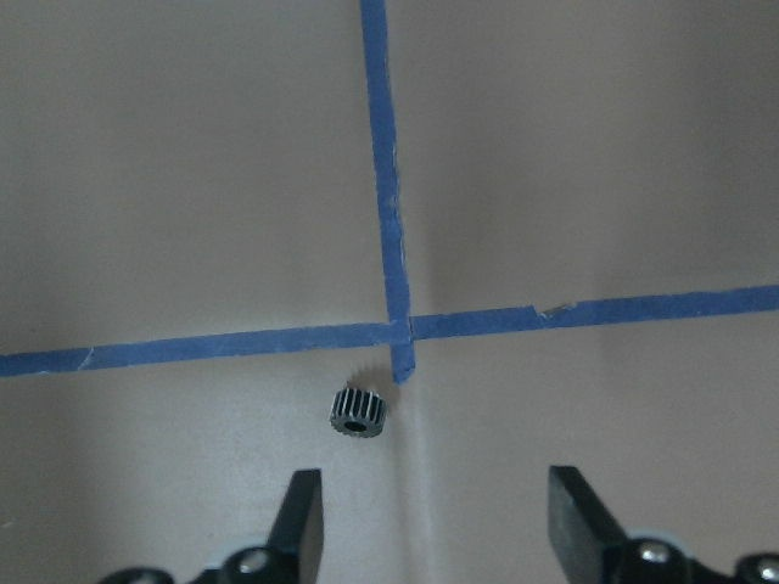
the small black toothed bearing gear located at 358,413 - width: 2.2 cm
